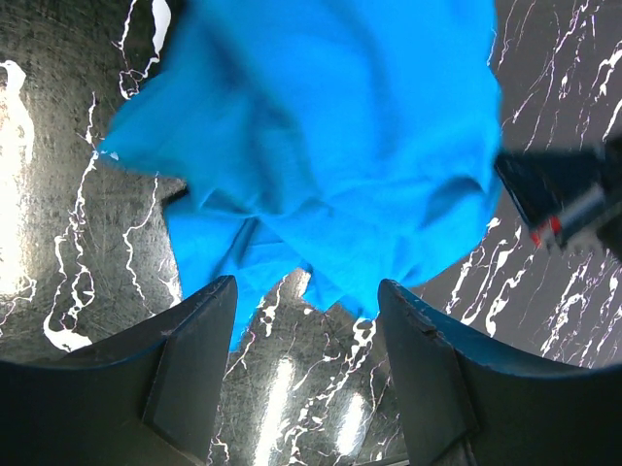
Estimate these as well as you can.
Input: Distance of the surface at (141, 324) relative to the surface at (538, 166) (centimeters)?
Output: 28.3 cm
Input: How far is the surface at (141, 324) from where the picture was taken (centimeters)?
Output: Roughly 9.2 cm from the viewpoint.
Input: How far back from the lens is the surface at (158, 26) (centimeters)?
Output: 18.6 cm or so.
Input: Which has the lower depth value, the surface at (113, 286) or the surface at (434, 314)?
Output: The surface at (434, 314), it seems.
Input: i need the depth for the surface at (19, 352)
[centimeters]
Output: 21.7 cm or so.
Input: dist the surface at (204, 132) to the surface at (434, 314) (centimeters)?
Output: 15.9 cm or so.
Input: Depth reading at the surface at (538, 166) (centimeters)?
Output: Around 27.2 cm.
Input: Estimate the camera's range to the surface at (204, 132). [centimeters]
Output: About 20.6 cm from the camera.
